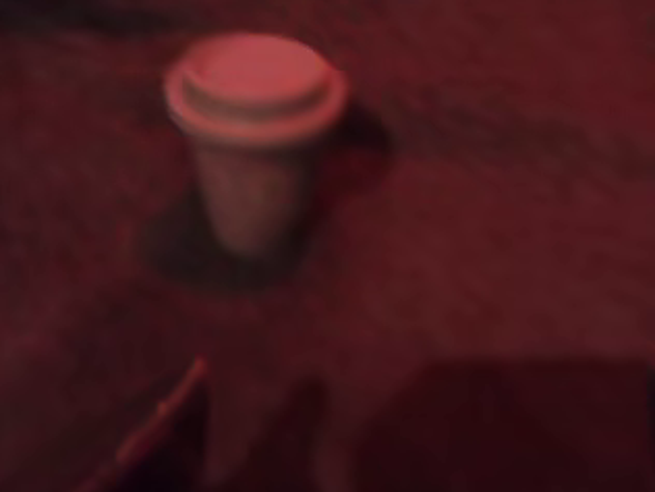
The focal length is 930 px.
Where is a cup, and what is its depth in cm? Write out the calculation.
Pixel: (253, 98)
Edges: (209, 216), (275, 36)
Span in pixels = sqrt((275 - 209)^2 + (216 - 36)^2) = 192 px
Physical span: about 4.0 cm
Depth = focal length * physical span / span in pixels = 930 * 4.0 / 192 = 19.4 cm
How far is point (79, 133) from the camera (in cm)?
23.3
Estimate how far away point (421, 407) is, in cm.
17.8
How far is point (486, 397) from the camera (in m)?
0.18
